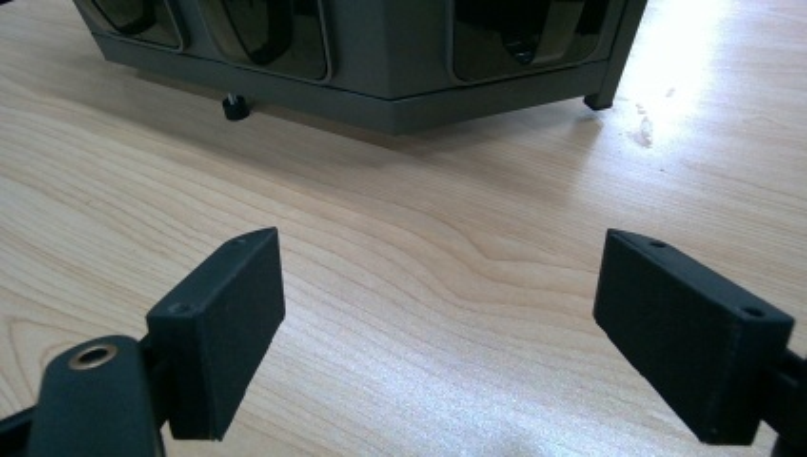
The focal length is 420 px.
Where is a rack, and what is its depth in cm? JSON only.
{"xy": [381, 65], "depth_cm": 18.1}
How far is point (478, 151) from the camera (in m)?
0.227
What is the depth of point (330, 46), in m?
0.187
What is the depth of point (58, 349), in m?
0.152
